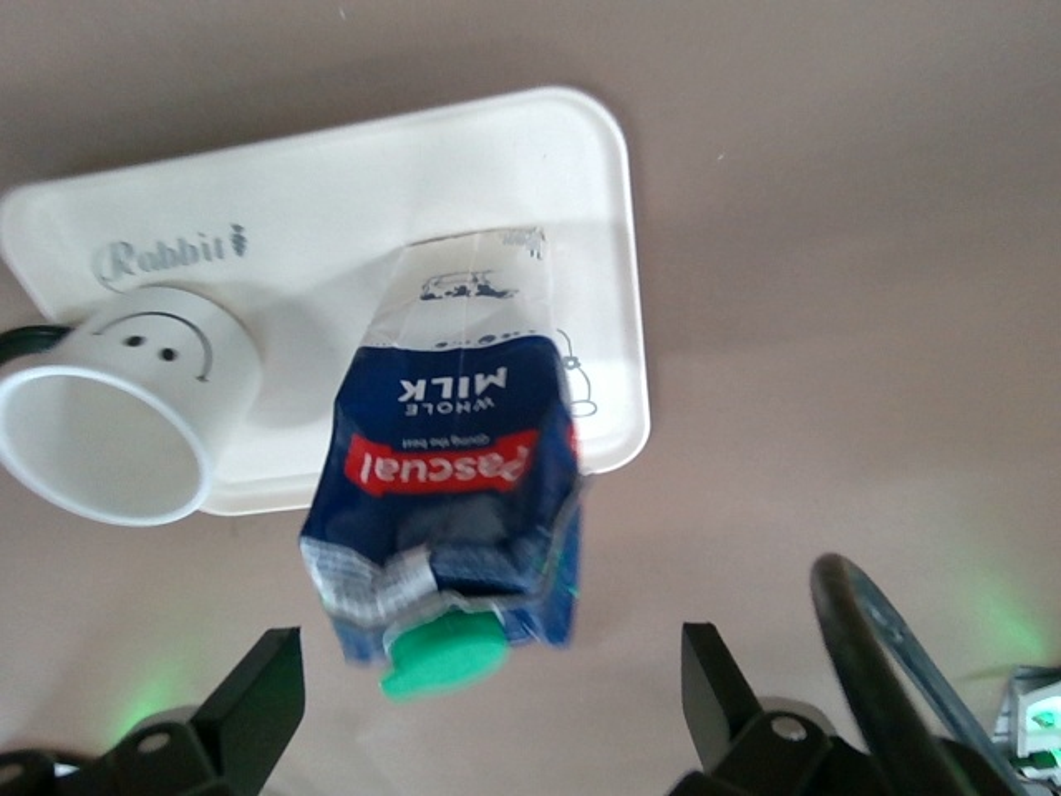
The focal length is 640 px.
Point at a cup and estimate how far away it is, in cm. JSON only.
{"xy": [120, 418], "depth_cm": 32.5}
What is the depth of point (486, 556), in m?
0.155
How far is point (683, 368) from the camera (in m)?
0.364
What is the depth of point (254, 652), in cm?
13.4
